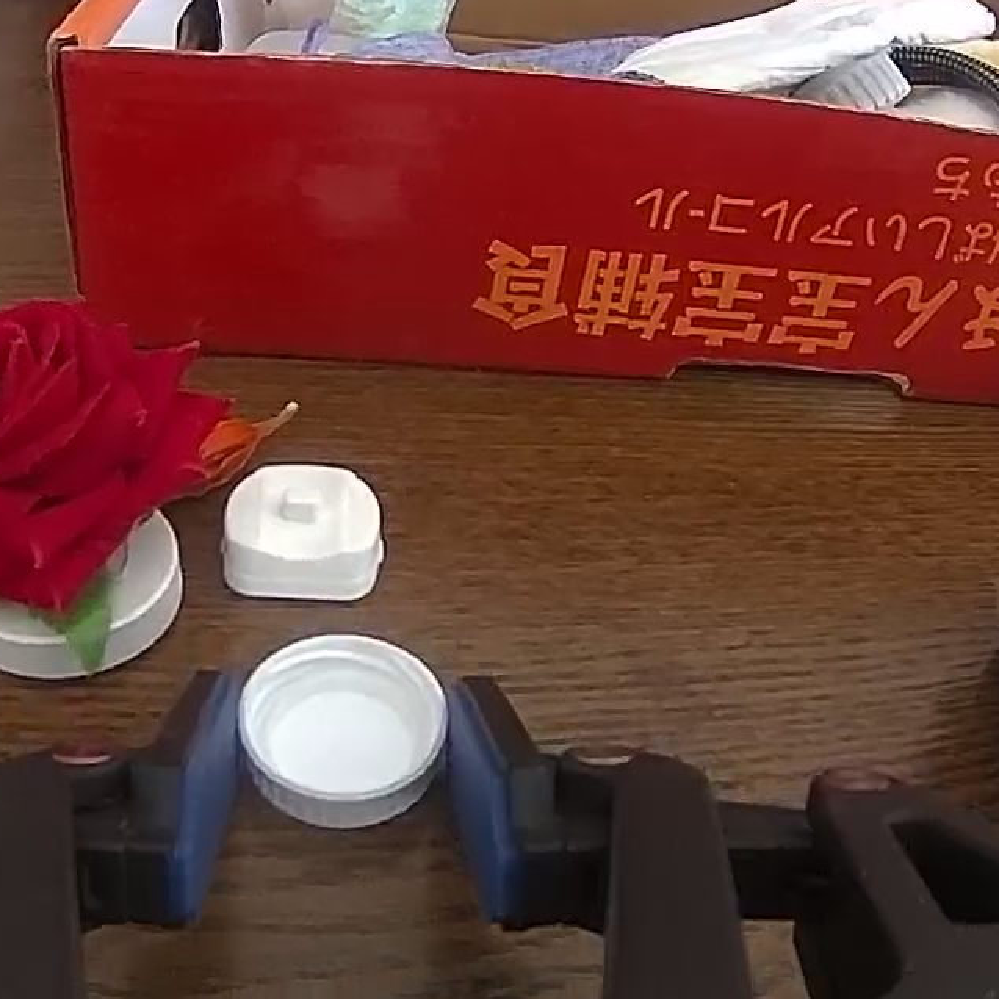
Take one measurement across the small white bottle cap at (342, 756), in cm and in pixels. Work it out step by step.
Real size ≈ 2.8 cm
Edges: (342, 634), (342, 827)
Size in pixels = 827 - 634 = 193 px
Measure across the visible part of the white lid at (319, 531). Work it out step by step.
Real size ≈ 2.7 cm
Edges: (224, 531), (381, 531)
Size in pixels = 381 - 224 = 157 px
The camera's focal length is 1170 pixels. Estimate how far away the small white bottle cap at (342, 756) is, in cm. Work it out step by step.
Distance = focal length × real size / size in pixels = 1170 × 2.8 / 193 = 17.0 cm
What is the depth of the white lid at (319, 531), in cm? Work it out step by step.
Distance = focal length × real size / size in pixels = 1170 × 2.7 / 157 = 20.1 cm
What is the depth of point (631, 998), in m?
0.065
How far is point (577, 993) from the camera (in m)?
0.139
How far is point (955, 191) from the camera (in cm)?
22.0
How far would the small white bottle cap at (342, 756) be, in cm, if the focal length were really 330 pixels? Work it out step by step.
Distance = focal length × real size / size in pixels = 330 × 2.8 / 193 = 4.8 cm
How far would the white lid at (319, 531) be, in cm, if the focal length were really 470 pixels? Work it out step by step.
Distance = focal length × real size / size in pixels = 470 × 2.7 / 157 = 8.1 cm
